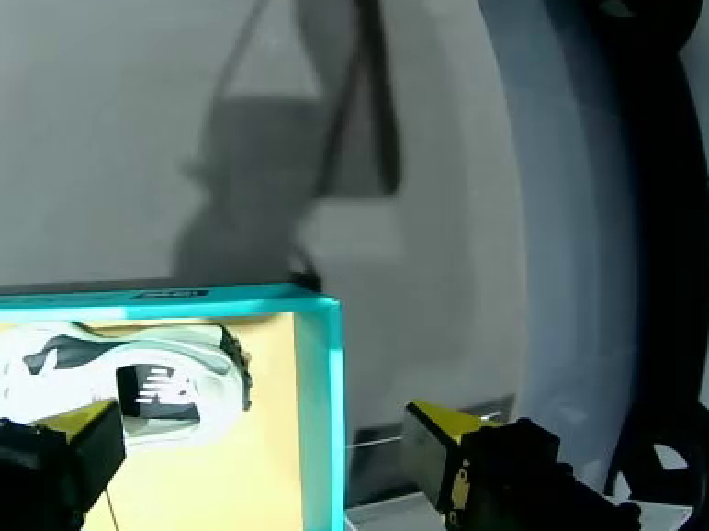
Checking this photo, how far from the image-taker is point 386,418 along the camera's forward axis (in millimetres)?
394

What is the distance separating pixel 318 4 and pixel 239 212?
25.9 cm

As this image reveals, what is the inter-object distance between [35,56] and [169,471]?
18.86 inches

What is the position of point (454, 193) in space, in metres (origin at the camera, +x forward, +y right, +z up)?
(0.417, 0.113, 0.078)

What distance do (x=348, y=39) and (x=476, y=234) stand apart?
0.848 feet

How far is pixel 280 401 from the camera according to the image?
356mm

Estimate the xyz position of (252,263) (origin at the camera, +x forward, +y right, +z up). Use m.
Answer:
(0.351, -0.094, 0.002)

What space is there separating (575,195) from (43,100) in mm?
1638

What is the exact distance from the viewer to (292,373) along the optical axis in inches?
14.18

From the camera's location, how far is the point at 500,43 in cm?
129.1

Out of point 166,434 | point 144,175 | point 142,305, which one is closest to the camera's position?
point 142,305

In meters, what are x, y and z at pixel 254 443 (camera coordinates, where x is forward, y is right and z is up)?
(0.347, -0.093, -0.177)

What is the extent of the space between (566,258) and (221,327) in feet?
4.558

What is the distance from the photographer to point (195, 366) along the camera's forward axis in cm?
24.9

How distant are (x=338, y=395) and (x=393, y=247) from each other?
0.636 feet

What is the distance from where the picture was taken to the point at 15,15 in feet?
0.840

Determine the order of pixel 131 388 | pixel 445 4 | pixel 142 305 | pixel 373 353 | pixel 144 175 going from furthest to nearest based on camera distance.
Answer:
pixel 445 4 > pixel 373 353 > pixel 144 175 > pixel 131 388 > pixel 142 305

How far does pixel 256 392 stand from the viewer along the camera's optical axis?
0.349 metres

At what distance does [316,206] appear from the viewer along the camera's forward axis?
37.0 cm

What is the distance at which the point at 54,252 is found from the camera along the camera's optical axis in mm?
291

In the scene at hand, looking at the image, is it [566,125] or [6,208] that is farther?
[566,125]

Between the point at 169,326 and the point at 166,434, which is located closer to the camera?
the point at 166,434
